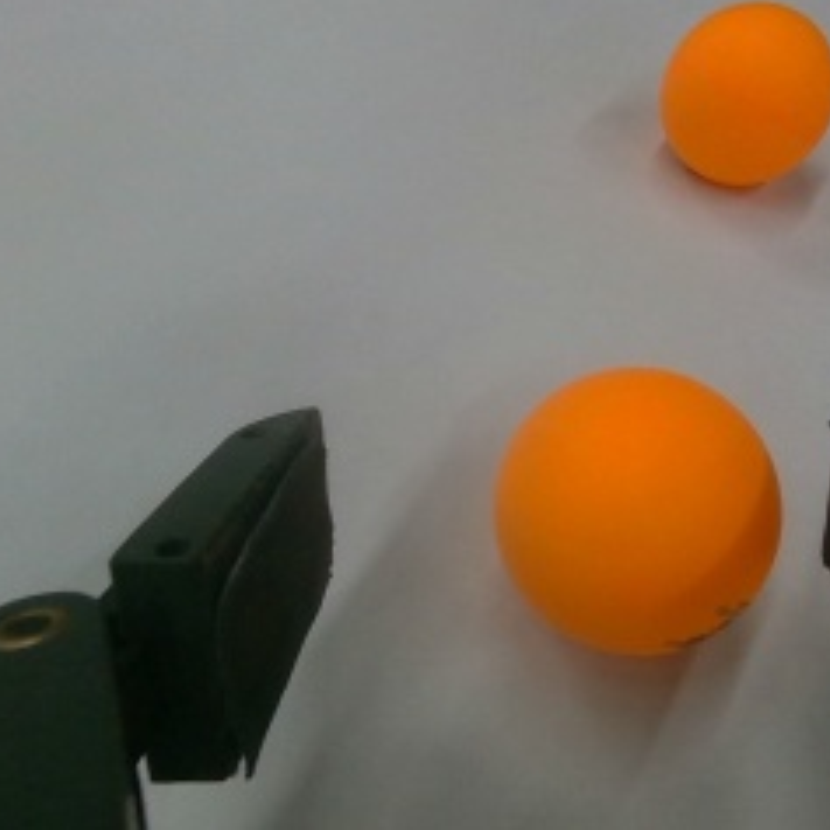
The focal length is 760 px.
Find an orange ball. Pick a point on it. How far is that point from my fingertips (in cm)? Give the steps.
Where the fingertips would meet: at (569, 460), depth ≈ 11.4 cm
Orange ball: at (635, 492), depth ≈ 9.2 cm
Ahead = object depth - fingertip depth = 9.2 - 11.4 = -2.2 cm
Right of the fingertips ≈ 0.6 cm
Down from the fingertips ≈ 0.2 cm
Distance = sqrt(ahead^2 + right^2 + down^2) = sqrt((-2.2)^2 + 0.6^2 + 0.2^2) = 2.3 cm
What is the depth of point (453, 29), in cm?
22.2
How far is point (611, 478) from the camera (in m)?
0.093
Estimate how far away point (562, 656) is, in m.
0.116
